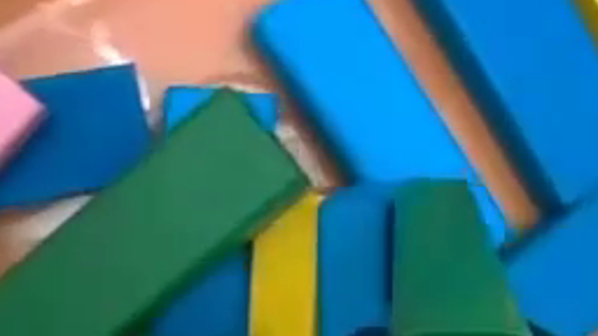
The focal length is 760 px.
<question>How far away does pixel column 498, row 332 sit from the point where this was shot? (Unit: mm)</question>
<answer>Close to 76 millimetres.</answer>
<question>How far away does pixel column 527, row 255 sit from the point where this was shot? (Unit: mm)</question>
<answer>Close to 177 millimetres.</answer>
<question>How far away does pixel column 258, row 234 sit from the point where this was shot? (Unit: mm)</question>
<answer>Close to 156 millimetres.</answer>
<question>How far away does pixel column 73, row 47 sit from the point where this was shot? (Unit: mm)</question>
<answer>Close to 171 millimetres.</answer>
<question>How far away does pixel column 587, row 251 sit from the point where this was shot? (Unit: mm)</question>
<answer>Close to 179 millimetres.</answer>
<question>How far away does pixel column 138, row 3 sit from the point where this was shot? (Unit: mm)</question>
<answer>Close to 174 millimetres.</answer>
